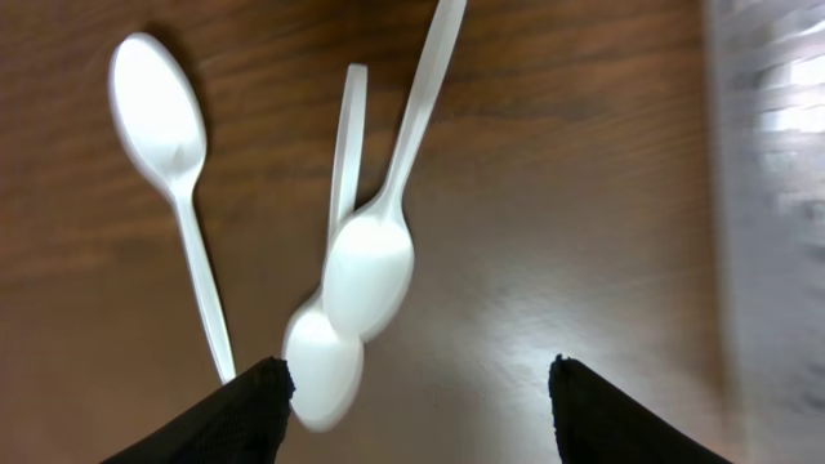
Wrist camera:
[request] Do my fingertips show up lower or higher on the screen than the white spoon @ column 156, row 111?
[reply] Lower.
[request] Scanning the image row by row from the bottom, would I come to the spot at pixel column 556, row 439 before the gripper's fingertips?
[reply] Yes.
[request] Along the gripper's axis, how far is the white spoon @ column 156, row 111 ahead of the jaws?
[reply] Approximately 4.2 inches.
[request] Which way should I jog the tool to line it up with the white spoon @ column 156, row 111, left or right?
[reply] left
